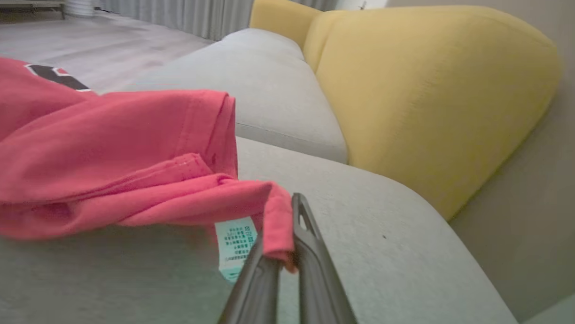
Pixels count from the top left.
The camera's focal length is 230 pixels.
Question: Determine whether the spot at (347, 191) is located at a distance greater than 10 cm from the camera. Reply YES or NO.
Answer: YES

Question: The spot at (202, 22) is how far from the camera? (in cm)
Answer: 321 cm

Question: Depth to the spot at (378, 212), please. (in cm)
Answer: 30 cm

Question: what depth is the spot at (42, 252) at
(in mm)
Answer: 139 mm

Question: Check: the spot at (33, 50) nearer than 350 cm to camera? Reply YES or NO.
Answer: YES

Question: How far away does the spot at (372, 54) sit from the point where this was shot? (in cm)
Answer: 68 cm

